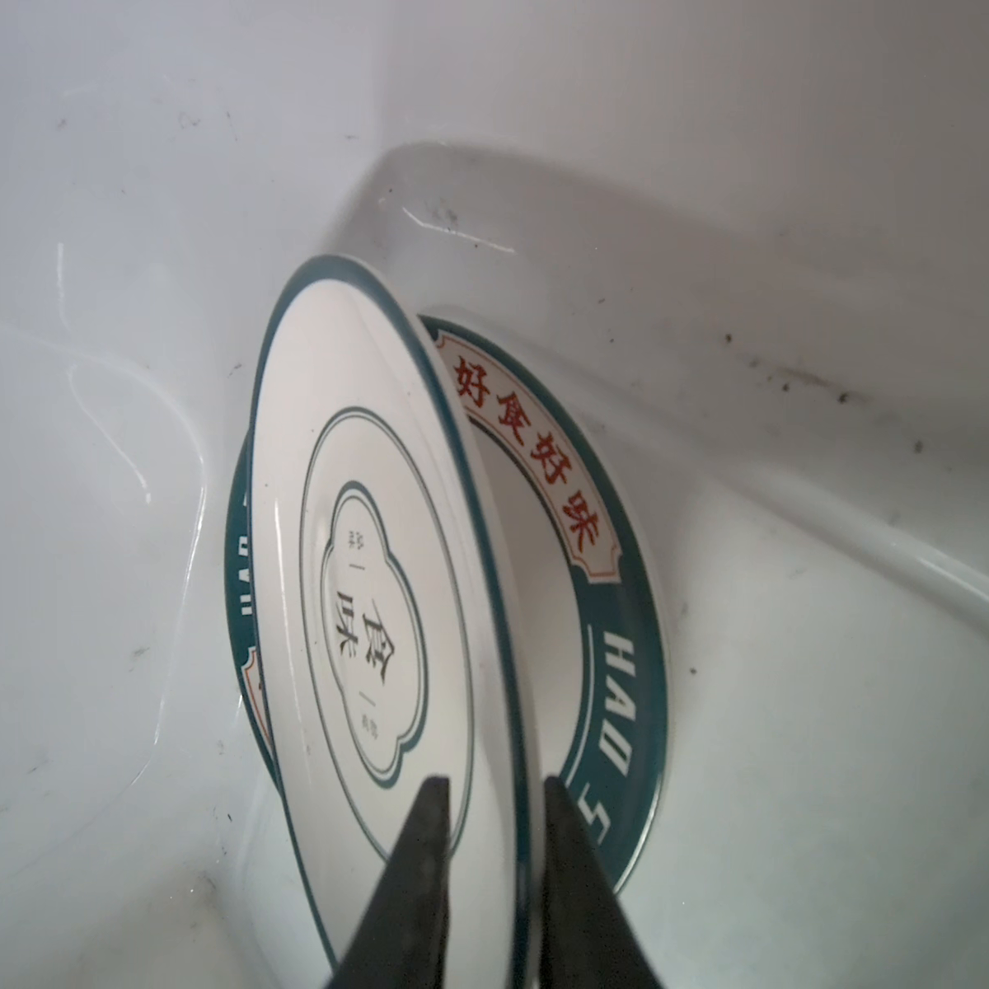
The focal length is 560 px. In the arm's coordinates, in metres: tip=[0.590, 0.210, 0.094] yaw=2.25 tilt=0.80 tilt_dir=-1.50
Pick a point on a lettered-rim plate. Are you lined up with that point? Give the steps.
Lettered-rim plate: pixel (609, 600)
Spot straight below the gripper: (608, 713)
Offset right in the picture ≈ 0.001 m
Offset up in the picture ≈ 0.025 m
Picture right, in the arm's axes = (cos(yaw), sin(yaw)) = (cos(2.25), sin(2.25)) = (-0.628, 0.778)
Picture up, in the arm's axes = (-sin(yaw), cos(yaw)) = (-0.778, -0.628)
Move = offset right * picture right + offset up * picture up = 0.001 * (-0.628, 0.778) + 0.025 * (-0.778, -0.628) = (-0.020, -0.015) m
New position = tip + move = (0.590, 0.210) + (-0.020, -0.015) = (0.570, 0.195) m
Distance to move = sqrt((-0.020)^2 + (-0.015)^2) = 0.025 m
Lined up (within 0.02 m)? 0.025 >= 0.02, so no
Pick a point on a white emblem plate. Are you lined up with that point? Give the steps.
White emblem plate: pixel (370, 557)
Spot straight below the gripper: (608, 713)
Offset right in the picture ≈ -0.050 m
Offset up in the picture ≈ 0.032 m
Picture right, in the arm's axes = (cos(yaw), sin(yaw)) = (cos(2.25), sin(2.25)) = (-0.628, 0.778)
Picture up, in the arm's axes = (-sin(yaw), cos(yaw)) = (-0.778, -0.628)
Move = offset right * picture right + offset up * picture up = -0.050 * (-0.628, 0.778) + 0.032 * (-0.778, -0.628) = (0.007, -0.059) m
New position = tip + move = (0.590, 0.210) + (0.007, -0.059) = (0.597, 0.151) m
Distance to move = sqrt(0.007^2 + (-0.059)^2) = 0.059 m
Lined up (within 0.02 m)? 0.059 >= 0.02, so no
